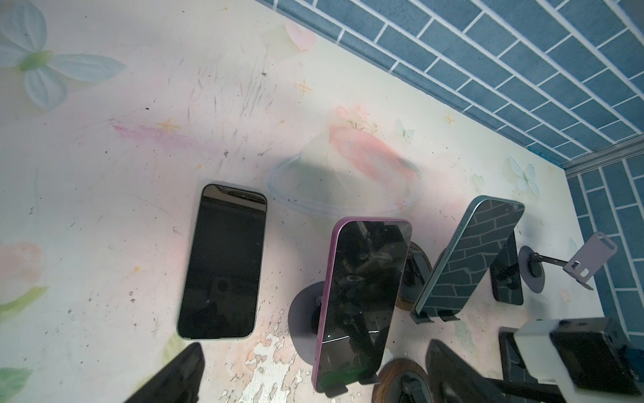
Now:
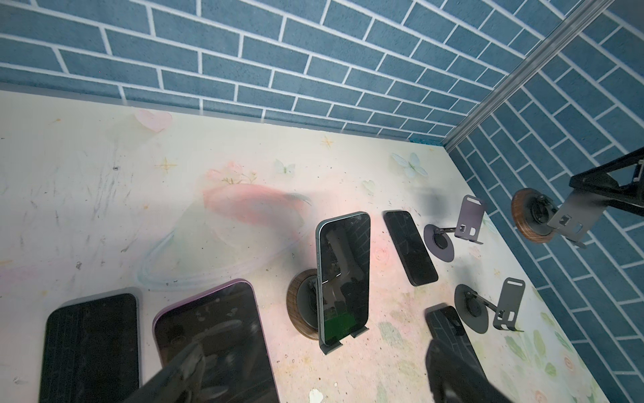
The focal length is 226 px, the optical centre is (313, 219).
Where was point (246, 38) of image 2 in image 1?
out of view
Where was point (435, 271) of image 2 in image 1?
[522, 295]
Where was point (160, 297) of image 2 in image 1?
[281, 209]
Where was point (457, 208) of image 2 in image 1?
[562, 242]
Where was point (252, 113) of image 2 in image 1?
[383, 61]
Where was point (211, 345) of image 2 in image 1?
[370, 269]
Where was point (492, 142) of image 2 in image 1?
[633, 185]
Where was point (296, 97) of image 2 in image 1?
[438, 57]
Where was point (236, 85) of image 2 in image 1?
[386, 24]
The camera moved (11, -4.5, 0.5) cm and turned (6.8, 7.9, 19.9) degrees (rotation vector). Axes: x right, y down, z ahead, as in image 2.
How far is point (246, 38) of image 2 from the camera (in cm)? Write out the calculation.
Match in image 1: out of view, so can't triangulate
Estimated depth ~ 37.6 cm
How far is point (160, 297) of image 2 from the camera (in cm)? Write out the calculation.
Match in image 1: (281, 209)
Lens distortion: small
With the camera's turn undone = (281, 209) rotated by (-6.8, -7.9, -19.9) degrees = (252, 253)
Parallax in x = 252 - 160 = 92 px
Pixels from centre = 252 - 313 = -61 px
Depth = (focal length * move right - pixels from centre * move ahead) / parallax = (226 * 11 - (-61) * 0.5) / 92 = (2486 - (-30.5)) / 92 = 2516.5 / 92 = 27.4 cm
